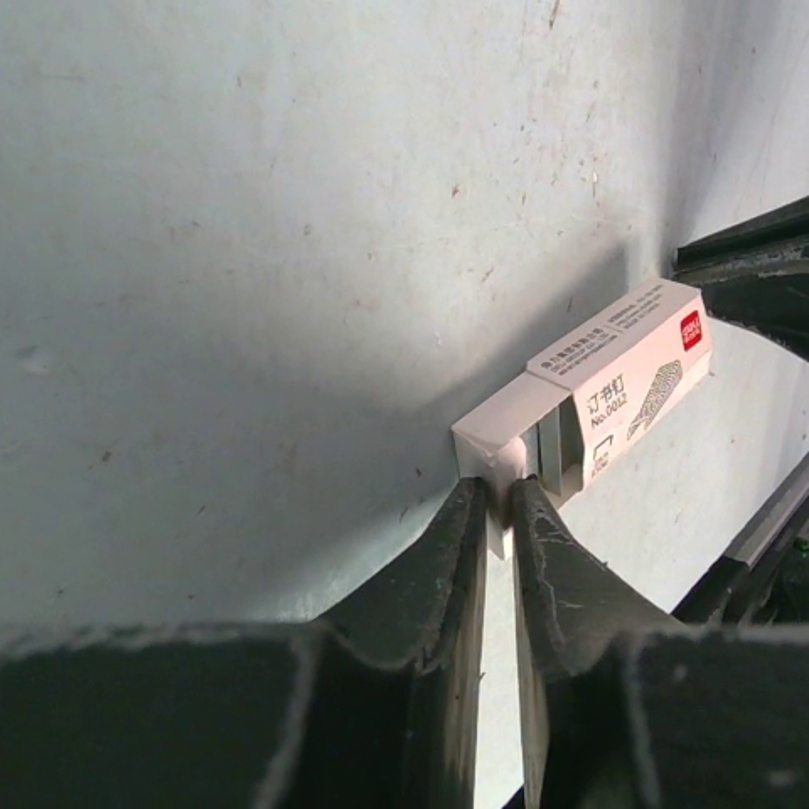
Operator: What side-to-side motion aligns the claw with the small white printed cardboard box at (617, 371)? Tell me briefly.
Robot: My estimate is 0.027m right.
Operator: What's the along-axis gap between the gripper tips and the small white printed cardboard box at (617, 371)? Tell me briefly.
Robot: I'd say 0.028m.
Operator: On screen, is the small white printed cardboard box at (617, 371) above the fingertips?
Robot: Yes.
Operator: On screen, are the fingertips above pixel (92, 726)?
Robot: Yes.
